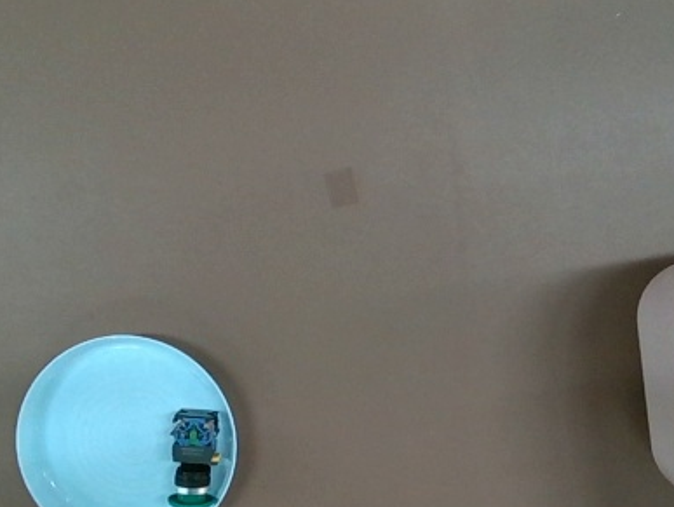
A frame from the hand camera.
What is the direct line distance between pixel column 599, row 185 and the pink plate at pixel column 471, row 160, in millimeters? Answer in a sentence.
The camera can't see the pink plate from here.

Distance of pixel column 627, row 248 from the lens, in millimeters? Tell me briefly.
Approximately 568 millimeters.

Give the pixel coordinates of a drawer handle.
I can't find the drawer handle in this picture.

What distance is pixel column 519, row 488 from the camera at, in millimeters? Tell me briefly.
About 569 millimeters.

